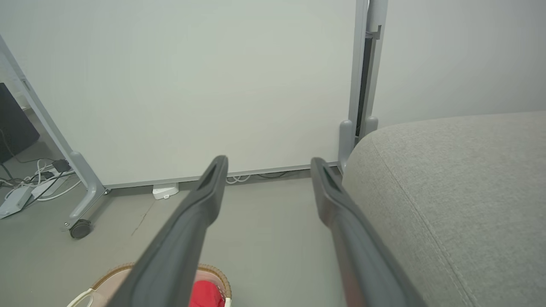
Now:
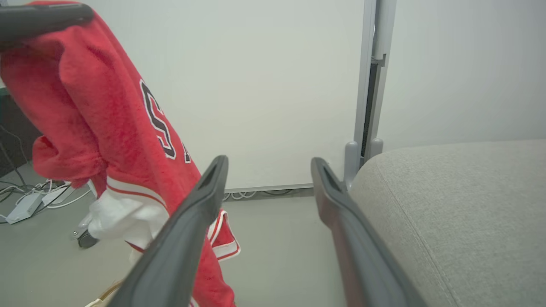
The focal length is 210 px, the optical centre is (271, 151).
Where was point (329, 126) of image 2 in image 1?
[323, 105]
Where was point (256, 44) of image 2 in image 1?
[242, 17]
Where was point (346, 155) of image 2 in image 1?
[340, 134]
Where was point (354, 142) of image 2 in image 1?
[348, 121]
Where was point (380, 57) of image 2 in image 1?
[375, 29]
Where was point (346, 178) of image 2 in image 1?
[341, 157]
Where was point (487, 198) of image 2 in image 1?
[488, 170]
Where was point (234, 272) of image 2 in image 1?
[231, 255]
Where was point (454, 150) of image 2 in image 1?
[452, 123]
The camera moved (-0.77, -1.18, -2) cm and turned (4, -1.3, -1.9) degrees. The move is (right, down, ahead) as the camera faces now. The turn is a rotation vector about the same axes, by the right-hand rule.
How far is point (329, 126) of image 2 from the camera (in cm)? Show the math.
In image 1: (323, 105)
Lens distortion: small
With the camera's turn undone = (323, 105) rotated by (-4, 1.3, 1.9) degrees = (329, 122)
Parallax in y = 122 - 126 = -4 px, too small to triangulate
Estimated depth ~ 65.9 cm
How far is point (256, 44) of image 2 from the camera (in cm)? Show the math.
In image 1: (242, 17)
Lens distortion: small
With the camera's turn undone = (242, 17) rotated by (-4, 1.3, 1.9) degrees = (252, 36)
Parallax in y = 36 - 44 = -8 px, too small to triangulate
Estimated depth ~ 55.2 cm
